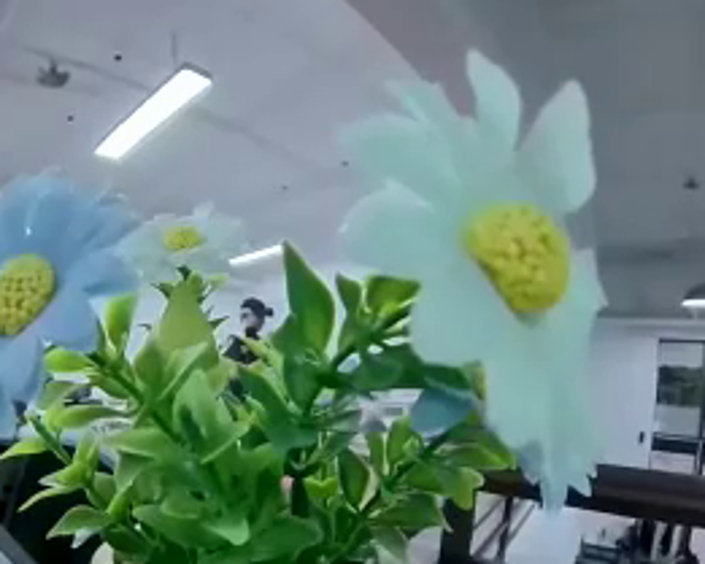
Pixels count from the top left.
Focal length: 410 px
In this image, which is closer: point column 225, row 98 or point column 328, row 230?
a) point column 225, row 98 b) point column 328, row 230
a) point column 225, row 98
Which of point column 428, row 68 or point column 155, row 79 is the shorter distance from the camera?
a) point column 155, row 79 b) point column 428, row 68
b) point column 428, row 68
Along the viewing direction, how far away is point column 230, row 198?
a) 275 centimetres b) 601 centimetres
b) 601 centimetres
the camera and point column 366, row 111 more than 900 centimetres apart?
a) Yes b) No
b) No
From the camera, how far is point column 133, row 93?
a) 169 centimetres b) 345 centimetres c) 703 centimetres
b) 345 centimetres
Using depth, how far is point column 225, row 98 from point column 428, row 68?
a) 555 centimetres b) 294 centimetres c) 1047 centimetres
b) 294 centimetres
